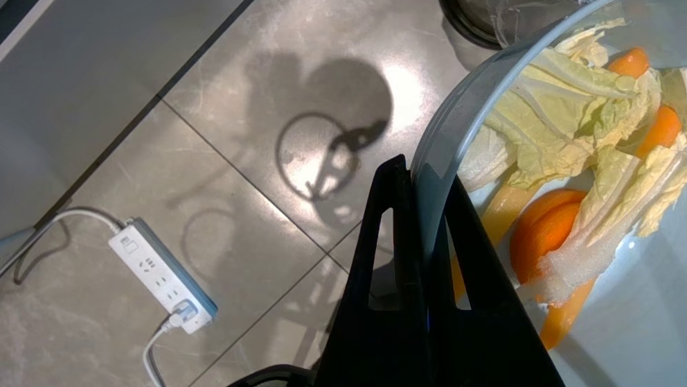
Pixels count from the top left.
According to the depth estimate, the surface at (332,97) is 73.8 cm from the camera.
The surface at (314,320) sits 83.1 cm from the camera.
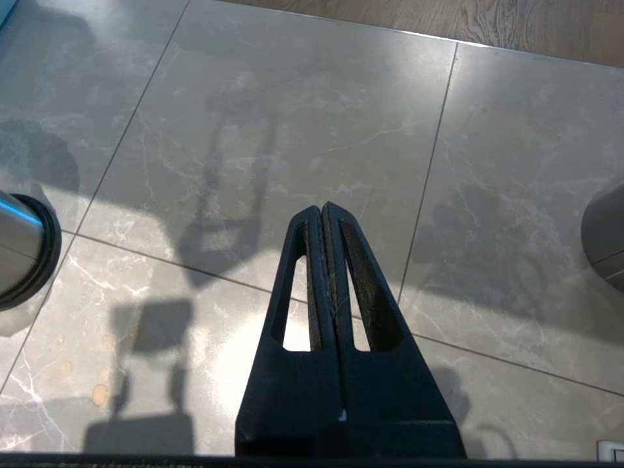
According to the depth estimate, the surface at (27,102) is 83.5 cm from the camera.
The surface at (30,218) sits 69.7 cm from the camera.
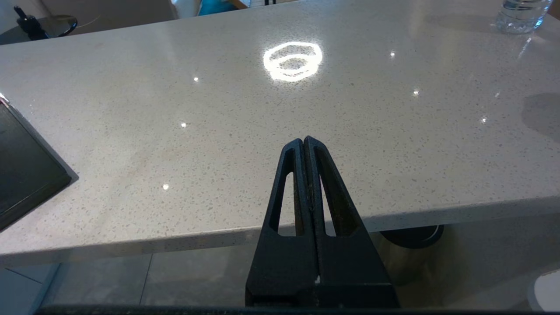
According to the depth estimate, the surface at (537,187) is 28.6 cm from the camera.
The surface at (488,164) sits 31.2 cm from the camera.
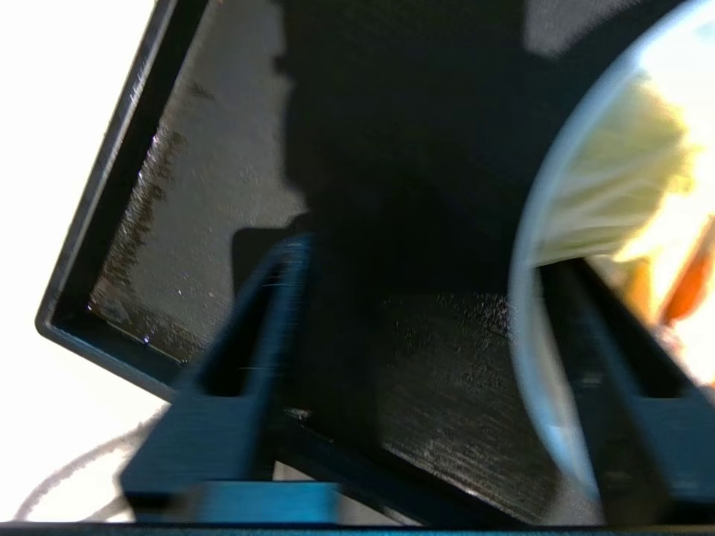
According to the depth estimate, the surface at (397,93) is 13.8 cm from the camera.
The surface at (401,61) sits 13.7 cm from the camera.
